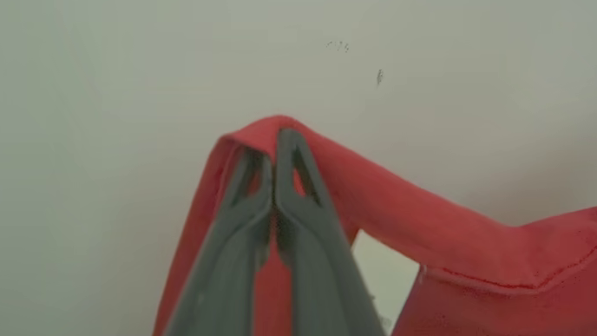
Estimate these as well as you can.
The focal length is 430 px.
Which is more close to camera, the spot at pixel (x=79, y=292) or the spot at pixel (x=500, y=198)? spot at pixel (x=79, y=292)
Guess how far the spot at pixel (x=382, y=151) is from the lens. Give it in cm. Digits only. 25.1
What distance is the spot at pixel (x=452, y=164) from the camera at, in cm? Digits only. 27.5
